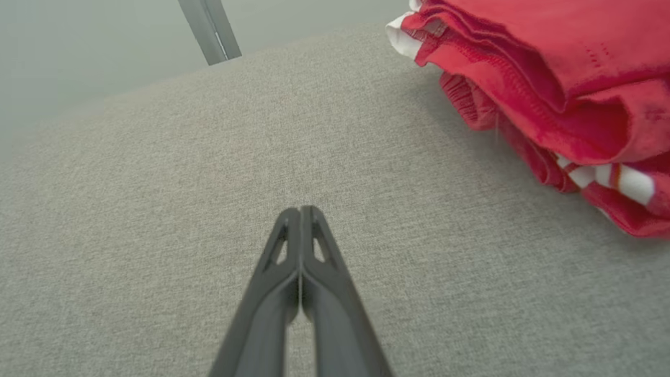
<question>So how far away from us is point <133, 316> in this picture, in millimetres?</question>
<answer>It's 171mm away.</answer>
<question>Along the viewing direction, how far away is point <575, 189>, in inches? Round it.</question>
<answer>Roughly 7in from the viewpoint.</answer>
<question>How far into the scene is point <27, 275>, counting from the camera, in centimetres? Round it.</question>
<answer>It's roughly 20cm from the lens.</answer>
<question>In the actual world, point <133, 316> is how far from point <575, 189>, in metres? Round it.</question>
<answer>About 0.22m apart.</answer>
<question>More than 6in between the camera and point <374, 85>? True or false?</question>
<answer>True.</answer>
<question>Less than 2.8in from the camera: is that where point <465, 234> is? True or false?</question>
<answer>False.</answer>
